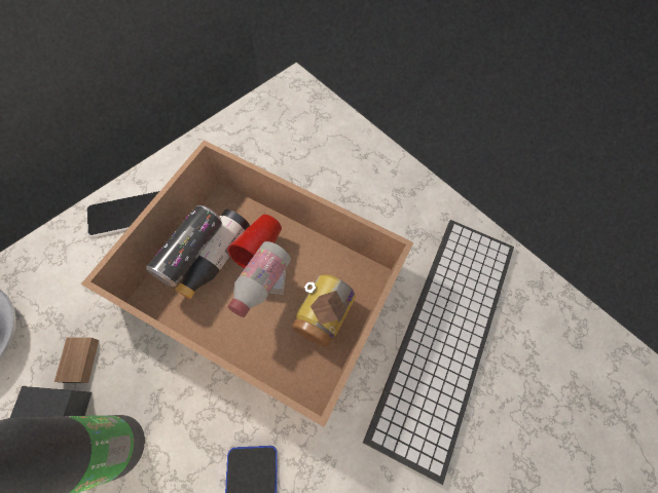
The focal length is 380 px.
In this picture, how far from the camera is the cup at (254, 239)? Roughly is fine. Answer in a sentence.
=> I'd say 0.62 m.
hey which is further back, the point at (618, 41) or the point at (612, 232)
Tell me briefly.
=> The point at (618, 41), I'd say.
I'd like the distance from the camera to the bottle at (258, 277). Roughly is fine. Tell me briefly.
=> About 0.56 m.
Does the gap between the lens and the keyboard at (440, 353) exceed 0.3 m?
=> yes
Check whether the distance from the camera to the phone at (116, 214) is below 1 m.
=> yes
How far is it from the point at (355, 288) over to the bottle at (258, 277)? Roughly is fine. Tell me briefly.
=> approx 0.20 m
Give the depth of the point at (377, 213) relative to the camera. Roughly is fine. Tell me briefly.
=> Close to 0.75 m.
Compute the depth of the point at (300, 473) in camera coordinates. Roughly is fine. Tell me briefly.
=> Somewhere near 0.57 m.
